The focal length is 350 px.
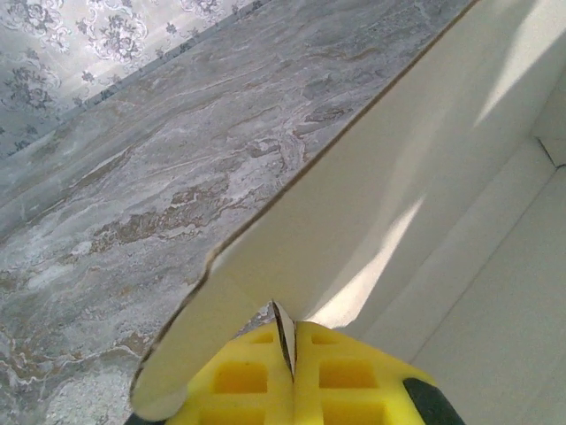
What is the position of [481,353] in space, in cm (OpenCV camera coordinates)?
(9.5, 6.9, 16.8)

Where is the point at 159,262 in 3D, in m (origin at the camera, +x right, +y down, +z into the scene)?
(-0.092, 0.036, 0.251)

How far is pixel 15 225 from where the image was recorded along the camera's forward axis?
12.30 inches

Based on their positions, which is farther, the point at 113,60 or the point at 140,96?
the point at 113,60

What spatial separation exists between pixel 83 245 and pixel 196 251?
0.104 metres

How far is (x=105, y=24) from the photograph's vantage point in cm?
38.7

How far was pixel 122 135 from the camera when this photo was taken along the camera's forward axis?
0.350 meters

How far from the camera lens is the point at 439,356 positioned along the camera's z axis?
171 mm

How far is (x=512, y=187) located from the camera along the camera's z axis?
0.692ft

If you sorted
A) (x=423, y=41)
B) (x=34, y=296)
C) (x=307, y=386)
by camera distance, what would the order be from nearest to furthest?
(x=307, y=386), (x=34, y=296), (x=423, y=41)

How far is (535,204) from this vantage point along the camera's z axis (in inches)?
8.10

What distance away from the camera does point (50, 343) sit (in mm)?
234

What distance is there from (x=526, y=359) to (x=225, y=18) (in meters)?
0.482

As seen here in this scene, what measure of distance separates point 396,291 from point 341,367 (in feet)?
0.384

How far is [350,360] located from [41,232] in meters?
0.322

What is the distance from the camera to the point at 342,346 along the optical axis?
0.249ft

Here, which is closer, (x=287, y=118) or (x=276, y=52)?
(x=287, y=118)

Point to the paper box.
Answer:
[416,177]
